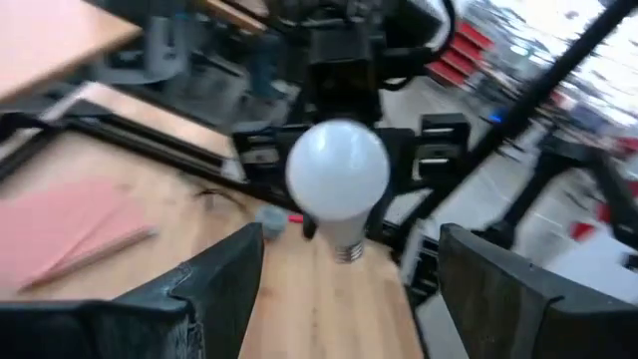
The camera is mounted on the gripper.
From where the picture was taken, the spot at pixel (342, 172) is about 5.9 in away.
The distance between the camera and the bulb at (338, 169) comes out to 5.8 in.
The spot at pixel (92, 241) is at a depth of 17.3 in.
Taking depth into account, the spot at pixel (92, 241) and the bulb at (338, 169) are 17.4 in apart.
The spot at pixel (279, 198) sits 27.2 in from the camera.
The actual distance between the spot at pixel (200, 195) and the spot at pixel (279, 198) is close to 6.3 in.
The direct distance between the spot at pixel (543, 34) and the spot at pixel (342, 172) works out to 162.3 in.
